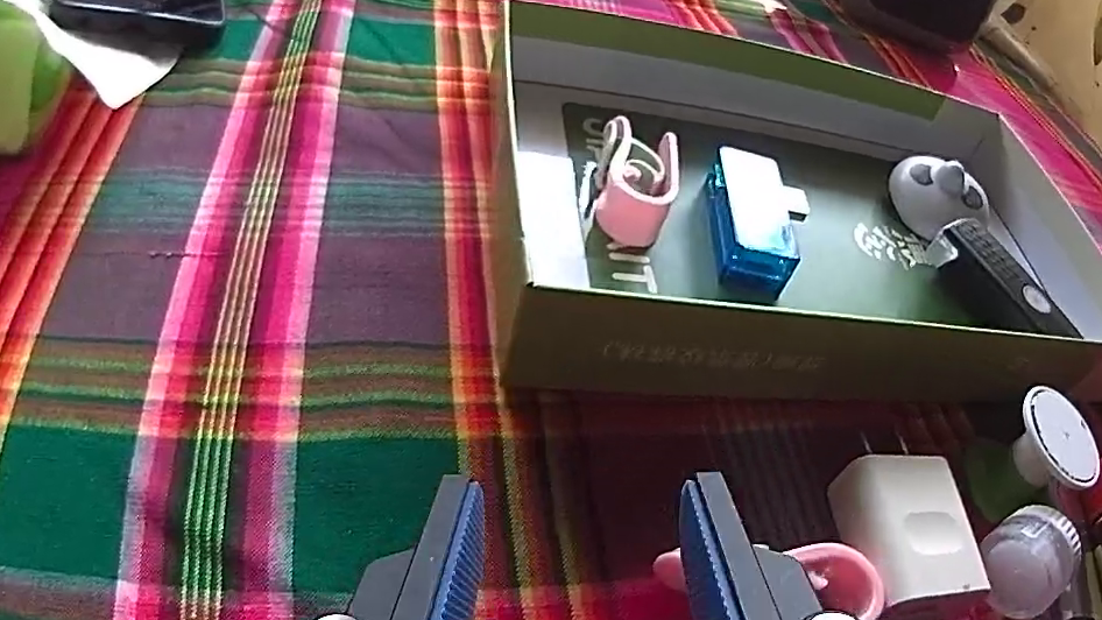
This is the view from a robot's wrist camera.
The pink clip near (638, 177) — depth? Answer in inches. 8.5 in
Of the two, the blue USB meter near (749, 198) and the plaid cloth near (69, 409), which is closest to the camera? the plaid cloth
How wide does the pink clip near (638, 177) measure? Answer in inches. 1.0 in
